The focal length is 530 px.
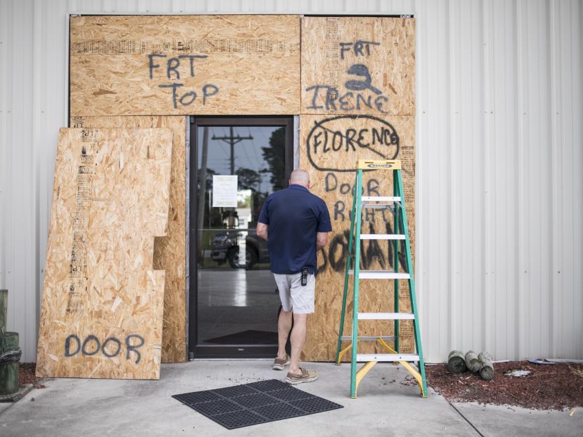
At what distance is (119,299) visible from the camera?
18.1 feet

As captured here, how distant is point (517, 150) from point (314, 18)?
110 inches

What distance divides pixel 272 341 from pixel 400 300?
1.57 m

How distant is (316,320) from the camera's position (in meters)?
6.03

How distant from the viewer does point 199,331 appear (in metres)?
6.18

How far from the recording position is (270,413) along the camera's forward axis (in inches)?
172

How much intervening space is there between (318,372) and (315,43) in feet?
12.0

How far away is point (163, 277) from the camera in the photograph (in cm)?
554

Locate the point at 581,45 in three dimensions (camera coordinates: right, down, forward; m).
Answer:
(3.36, -2.01, 6.23)

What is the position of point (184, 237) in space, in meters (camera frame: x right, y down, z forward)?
(-1.21, 0.21, 6.02)

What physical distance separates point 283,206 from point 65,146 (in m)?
2.58

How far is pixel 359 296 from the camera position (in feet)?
19.9

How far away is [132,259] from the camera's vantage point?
18.4ft

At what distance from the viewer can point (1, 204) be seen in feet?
19.5

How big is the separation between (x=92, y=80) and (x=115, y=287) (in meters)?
2.38

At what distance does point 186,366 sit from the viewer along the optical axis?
230 inches

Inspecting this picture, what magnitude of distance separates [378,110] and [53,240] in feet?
12.7

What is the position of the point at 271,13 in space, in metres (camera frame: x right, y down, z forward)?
(-0.23, -2.34, 6.05)
